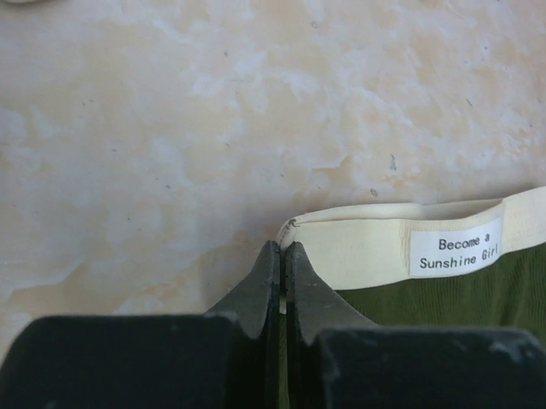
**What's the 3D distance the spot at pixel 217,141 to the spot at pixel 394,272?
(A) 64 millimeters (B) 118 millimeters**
(B)

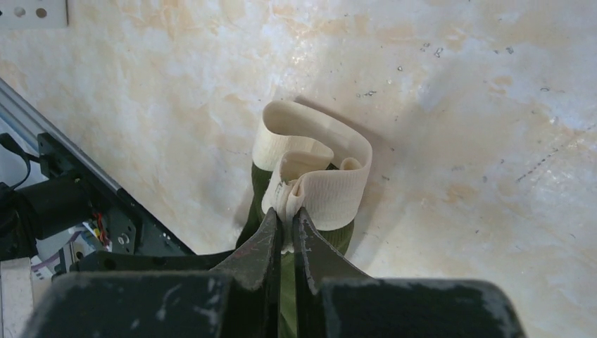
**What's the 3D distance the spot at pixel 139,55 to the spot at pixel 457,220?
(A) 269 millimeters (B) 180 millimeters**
(A)

